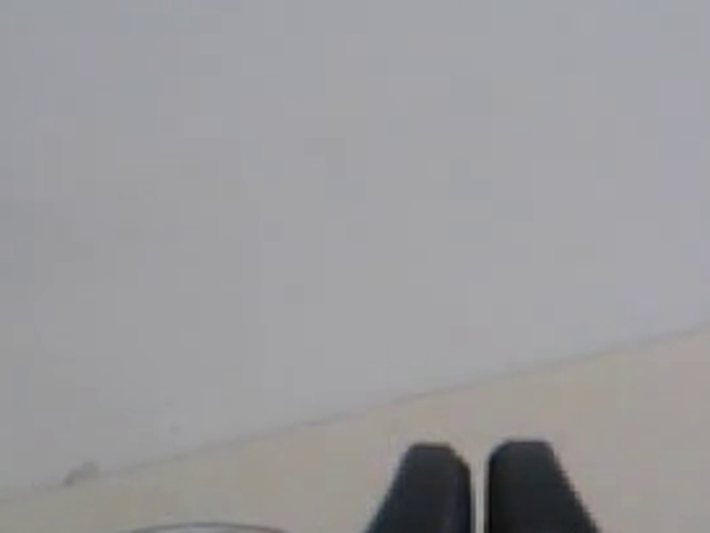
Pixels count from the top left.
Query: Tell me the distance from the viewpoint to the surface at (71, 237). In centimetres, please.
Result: Depth: 70.0 cm.
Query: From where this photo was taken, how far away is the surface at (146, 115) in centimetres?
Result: The camera is 67.3 cm from the surface at (146, 115).
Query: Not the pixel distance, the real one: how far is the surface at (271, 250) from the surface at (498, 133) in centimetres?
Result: Best guess: 13.7 cm.
